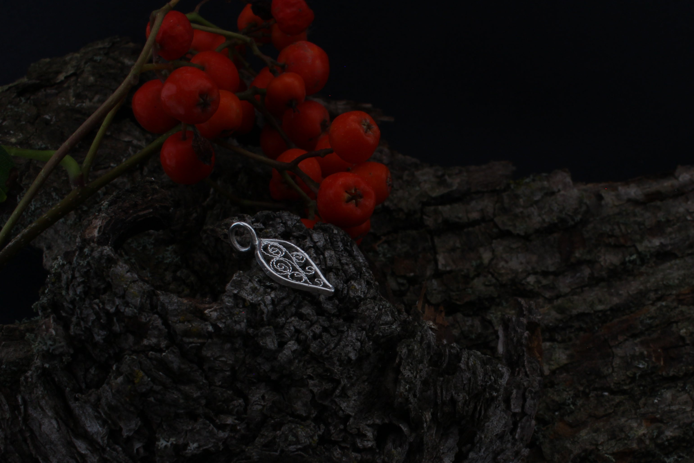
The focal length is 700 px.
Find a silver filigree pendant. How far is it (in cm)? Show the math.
Position in the image: (283, 262)
Endpoints: (229, 227), (332, 293)
Size in pixels = sqrt((332 - 229)**2 + (293 - 227)**2) = 122 px
True size ~ 2.3 cm
Distance = focal length * true size / size in pixels = 700 * 2.3 / 122 = 13.2 cm
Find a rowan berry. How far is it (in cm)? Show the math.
Position in the image: (190, 95)
Endpoints: (168, 77), (212, 114)
Size in pixels = sqrt((212 - 168)**2 + (114 - 77)**2) = 57 px
True size ~ 1.0 cm
Distance = focal length * true size / size in pixels = 700 * 1.0 / 57 = 12.3 cm
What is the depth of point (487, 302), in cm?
17.3
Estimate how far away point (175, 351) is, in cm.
11.8
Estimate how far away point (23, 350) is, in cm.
12.8
